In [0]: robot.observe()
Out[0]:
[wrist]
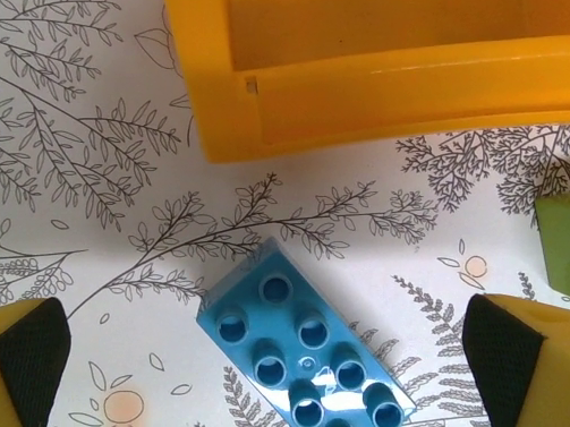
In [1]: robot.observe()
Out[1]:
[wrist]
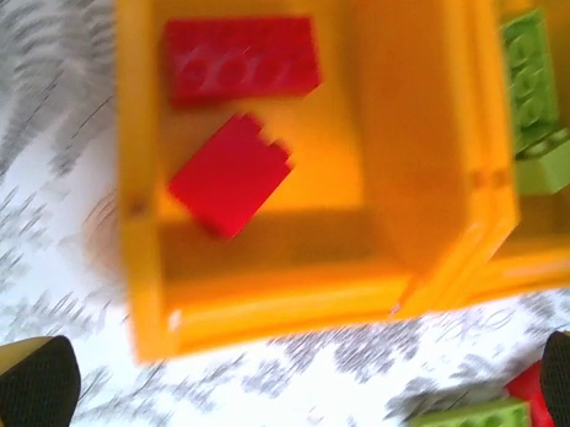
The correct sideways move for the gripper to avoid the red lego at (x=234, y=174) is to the right.
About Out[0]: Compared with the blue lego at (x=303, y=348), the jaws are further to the left in the image.
